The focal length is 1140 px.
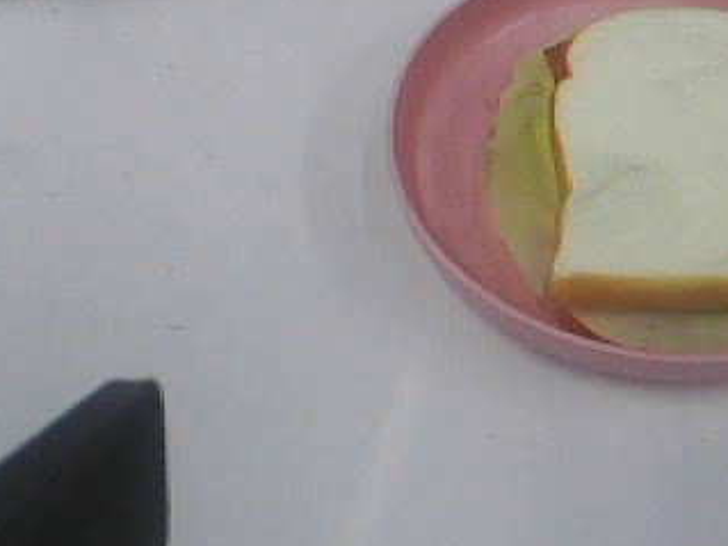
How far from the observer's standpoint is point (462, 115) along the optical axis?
456 mm

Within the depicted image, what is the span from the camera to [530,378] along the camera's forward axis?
39.7cm

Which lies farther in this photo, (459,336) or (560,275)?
(459,336)

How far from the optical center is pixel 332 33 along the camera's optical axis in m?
0.502

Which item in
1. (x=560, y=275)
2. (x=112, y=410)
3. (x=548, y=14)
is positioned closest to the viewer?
(x=112, y=410)

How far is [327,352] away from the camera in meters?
0.409

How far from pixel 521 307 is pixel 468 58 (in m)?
0.120

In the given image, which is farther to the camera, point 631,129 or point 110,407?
point 631,129

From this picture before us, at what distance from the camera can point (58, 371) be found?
0.412 metres

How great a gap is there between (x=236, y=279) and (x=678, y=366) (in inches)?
6.44

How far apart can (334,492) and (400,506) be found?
0.022 metres

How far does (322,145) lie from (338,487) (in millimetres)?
148

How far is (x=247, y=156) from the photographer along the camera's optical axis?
463 mm

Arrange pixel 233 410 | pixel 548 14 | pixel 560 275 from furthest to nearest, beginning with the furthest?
pixel 548 14
pixel 233 410
pixel 560 275

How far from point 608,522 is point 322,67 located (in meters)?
0.229

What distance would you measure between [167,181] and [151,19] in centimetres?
9.5

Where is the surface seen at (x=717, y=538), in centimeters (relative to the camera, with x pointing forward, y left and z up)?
(36.0, -11.2, -8.3)

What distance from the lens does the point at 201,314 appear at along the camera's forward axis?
42.2 centimetres

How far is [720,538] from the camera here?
0.360m

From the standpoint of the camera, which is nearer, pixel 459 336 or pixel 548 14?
pixel 459 336

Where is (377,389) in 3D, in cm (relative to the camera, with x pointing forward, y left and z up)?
(39.9, -0.5, -4.0)

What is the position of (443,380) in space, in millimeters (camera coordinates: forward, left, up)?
(399, -28, -37)

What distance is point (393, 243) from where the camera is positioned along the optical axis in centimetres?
43.4
